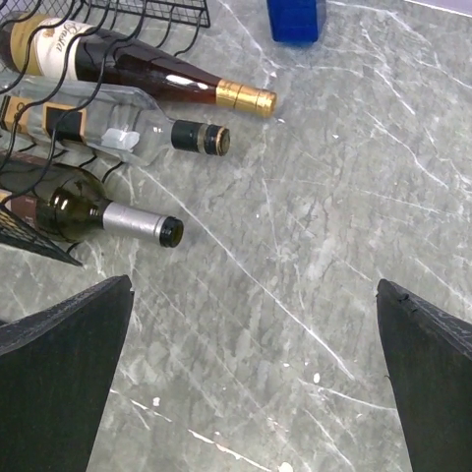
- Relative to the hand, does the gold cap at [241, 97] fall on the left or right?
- Left
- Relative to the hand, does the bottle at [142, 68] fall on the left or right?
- Left
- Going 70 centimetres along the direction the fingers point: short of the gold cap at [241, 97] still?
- No
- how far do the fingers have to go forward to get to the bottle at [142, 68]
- Around 35.7 centimetres
